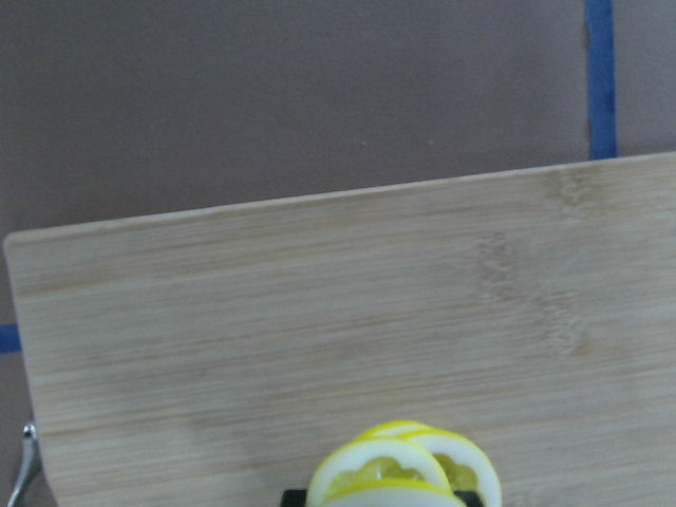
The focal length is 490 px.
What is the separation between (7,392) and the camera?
0.572 feet

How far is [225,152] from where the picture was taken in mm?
174

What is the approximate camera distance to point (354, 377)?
0.172m

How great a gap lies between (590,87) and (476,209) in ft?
0.215

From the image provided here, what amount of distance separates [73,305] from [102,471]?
5.9cm

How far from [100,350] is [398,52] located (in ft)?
0.478

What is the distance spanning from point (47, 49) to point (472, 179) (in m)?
0.153

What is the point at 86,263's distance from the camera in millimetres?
161

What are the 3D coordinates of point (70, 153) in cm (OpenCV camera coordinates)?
(-9.4, -3.4, 17.0)

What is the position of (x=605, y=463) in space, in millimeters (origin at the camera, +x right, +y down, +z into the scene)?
(99, 79, 182)

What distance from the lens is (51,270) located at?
0.161 metres

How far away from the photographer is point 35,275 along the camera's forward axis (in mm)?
160

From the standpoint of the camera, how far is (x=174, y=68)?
0.170 m

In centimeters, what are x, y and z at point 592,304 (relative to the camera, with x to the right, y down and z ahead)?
(9.1, 1.9, 17.5)

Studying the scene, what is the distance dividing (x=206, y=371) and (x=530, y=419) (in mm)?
118

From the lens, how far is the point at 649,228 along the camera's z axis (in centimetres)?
17.4

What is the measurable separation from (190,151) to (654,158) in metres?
0.164

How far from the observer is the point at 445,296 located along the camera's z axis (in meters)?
0.171
